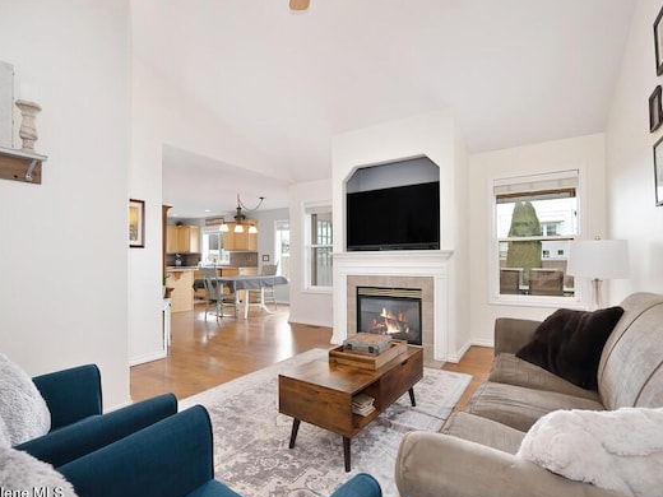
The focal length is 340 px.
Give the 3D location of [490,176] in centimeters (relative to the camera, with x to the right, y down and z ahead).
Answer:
(199, -90, 424)

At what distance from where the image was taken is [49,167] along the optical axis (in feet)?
6.85

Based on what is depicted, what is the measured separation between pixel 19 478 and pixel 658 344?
6.20 ft

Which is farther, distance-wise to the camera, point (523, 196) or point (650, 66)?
point (523, 196)

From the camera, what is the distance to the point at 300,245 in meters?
5.89

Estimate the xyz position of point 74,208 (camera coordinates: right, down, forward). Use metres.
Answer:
(-1.62, -0.25, 2.18)

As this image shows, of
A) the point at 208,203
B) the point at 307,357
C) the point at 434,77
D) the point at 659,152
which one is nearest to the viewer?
the point at 659,152

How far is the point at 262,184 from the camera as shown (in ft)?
20.5

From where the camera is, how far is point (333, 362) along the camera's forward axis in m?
2.33

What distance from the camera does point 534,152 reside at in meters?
3.99

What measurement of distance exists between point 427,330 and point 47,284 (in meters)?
3.37

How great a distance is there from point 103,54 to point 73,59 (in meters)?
0.21

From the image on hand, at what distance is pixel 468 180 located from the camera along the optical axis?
14.3ft

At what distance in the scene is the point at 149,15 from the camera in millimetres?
3505

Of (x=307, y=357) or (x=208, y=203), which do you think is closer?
(x=307, y=357)

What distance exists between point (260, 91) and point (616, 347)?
4.10m

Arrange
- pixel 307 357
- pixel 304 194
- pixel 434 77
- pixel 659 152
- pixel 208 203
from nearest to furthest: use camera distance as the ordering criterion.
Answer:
pixel 659 152
pixel 434 77
pixel 307 357
pixel 304 194
pixel 208 203

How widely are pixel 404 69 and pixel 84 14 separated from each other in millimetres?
2582

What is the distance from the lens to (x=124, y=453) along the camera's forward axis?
0.95m

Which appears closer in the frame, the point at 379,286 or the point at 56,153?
the point at 56,153

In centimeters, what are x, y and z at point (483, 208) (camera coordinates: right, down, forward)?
(193, -51, 429)

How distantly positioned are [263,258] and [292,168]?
4121 millimetres

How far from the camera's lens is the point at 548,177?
3.92 meters
